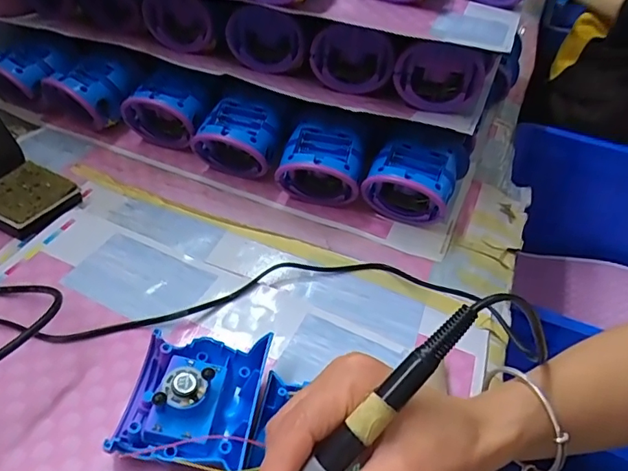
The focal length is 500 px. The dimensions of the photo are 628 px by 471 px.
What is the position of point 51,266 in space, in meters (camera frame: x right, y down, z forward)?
(-0.220, 0.026, 0.419)

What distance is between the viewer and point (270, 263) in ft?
1.433

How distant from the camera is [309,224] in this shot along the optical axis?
19.36 inches

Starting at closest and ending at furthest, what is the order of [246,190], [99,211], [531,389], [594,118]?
[531,389] < [99,211] < [246,190] < [594,118]

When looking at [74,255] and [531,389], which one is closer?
[531,389]

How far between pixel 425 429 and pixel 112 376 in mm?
230

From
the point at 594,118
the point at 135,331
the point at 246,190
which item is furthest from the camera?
the point at 594,118

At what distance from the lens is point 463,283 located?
0.454 meters

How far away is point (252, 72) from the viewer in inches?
20.25

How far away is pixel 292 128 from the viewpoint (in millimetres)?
509

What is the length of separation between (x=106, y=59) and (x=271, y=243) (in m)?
0.290

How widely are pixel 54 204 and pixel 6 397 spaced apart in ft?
0.608

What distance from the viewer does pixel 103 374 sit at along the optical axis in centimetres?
35.2

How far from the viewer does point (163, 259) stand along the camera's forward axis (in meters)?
0.434

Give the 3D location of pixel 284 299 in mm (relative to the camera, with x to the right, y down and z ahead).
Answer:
(-24, 53, 409)

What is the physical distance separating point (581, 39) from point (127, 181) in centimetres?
114.5

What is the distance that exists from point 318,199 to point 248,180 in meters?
0.079

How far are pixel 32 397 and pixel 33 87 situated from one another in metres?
0.368

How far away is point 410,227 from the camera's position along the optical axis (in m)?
0.495

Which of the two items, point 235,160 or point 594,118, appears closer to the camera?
point 235,160

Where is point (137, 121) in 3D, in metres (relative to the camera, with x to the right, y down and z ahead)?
(-0.192, -0.124, 0.545)

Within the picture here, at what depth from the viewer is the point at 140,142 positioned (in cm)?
55.6

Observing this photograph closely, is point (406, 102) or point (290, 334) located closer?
point (290, 334)
